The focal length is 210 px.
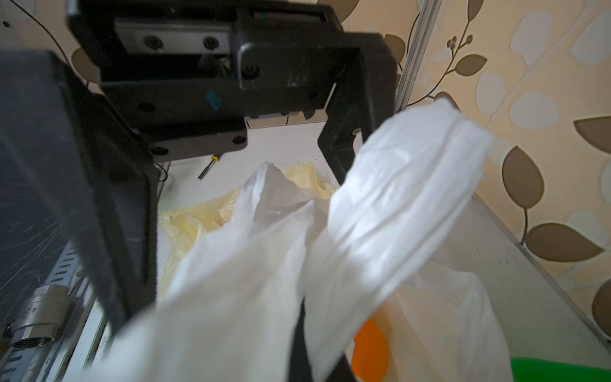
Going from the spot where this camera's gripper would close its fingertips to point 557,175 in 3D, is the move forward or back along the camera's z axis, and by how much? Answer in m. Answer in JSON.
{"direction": "forward", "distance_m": 0.275}

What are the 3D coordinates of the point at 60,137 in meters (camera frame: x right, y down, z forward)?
(-0.072, -0.013, 0.062)

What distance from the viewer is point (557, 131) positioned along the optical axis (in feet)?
1.19

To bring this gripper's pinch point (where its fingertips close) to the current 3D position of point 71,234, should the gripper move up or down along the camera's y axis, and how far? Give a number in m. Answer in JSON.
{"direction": "up", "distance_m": 0.038}

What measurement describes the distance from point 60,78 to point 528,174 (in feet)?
1.98

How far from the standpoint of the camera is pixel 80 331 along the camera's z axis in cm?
31.9

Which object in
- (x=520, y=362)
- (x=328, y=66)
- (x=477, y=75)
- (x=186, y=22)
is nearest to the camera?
(x=186, y=22)

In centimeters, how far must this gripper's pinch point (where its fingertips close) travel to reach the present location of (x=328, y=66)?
10.5

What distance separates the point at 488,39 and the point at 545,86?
0.16 m

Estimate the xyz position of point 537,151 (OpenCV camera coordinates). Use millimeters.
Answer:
(418, -62, 393)

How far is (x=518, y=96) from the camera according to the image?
411mm

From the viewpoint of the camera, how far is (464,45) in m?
0.51

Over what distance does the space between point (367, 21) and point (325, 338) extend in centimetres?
70.8

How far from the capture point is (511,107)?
42.5 cm

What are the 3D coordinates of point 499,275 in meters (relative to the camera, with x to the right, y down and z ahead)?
(0.335, 0.147, 0.380)

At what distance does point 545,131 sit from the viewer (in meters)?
0.38

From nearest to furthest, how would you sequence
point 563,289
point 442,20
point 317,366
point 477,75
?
point 317,366, point 563,289, point 477,75, point 442,20

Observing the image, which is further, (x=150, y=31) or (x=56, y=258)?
(x=56, y=258)

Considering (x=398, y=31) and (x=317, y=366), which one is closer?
(x=317, y=366)

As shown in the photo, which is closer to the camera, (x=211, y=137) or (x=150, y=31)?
(x=150, y=31)

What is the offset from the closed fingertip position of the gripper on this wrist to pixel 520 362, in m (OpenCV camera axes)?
(0.211, 0.115, 0.120)

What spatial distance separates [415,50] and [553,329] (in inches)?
26.19

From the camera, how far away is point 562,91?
0.35 metres

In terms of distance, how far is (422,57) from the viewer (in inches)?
25.14

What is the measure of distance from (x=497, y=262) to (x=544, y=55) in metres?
0.35

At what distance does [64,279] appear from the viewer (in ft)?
1.18

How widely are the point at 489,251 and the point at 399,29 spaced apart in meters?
0.58
